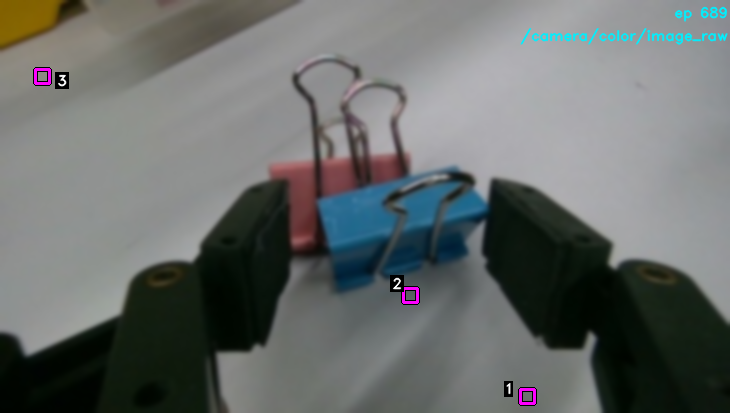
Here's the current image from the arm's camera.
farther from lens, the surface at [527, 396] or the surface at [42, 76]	surface at [42, 76]
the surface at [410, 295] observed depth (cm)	11
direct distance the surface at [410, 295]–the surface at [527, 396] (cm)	4
